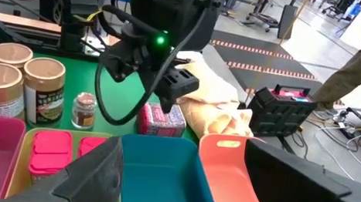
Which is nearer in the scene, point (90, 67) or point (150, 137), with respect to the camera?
point (150, 137)

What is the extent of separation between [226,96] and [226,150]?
0.552 feet

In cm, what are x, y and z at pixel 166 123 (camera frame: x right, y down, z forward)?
(-2.6, 4.1, 44.9)

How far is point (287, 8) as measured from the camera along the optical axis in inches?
157.28

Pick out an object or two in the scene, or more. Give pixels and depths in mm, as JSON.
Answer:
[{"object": "mat", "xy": [115, 97], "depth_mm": 552}]

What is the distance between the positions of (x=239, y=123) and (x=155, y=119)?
0.668 ft

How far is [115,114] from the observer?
0.510 metres

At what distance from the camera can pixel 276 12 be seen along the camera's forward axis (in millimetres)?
4958

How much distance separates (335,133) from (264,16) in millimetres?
2825

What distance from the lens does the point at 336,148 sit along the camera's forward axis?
2.348 meters

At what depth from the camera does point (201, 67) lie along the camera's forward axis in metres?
0.650

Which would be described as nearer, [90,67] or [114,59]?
[114,59]

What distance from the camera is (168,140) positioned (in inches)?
15.85

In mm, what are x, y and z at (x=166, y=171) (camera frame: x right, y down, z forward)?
(-26, 123, 434)

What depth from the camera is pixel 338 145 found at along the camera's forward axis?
94.77 inches

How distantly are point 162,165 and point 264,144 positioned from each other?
0.356 meters

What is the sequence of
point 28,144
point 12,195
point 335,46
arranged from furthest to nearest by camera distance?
point 335,46 > point 28,144 > point 12,195

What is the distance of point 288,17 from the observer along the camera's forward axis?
13.357 feet
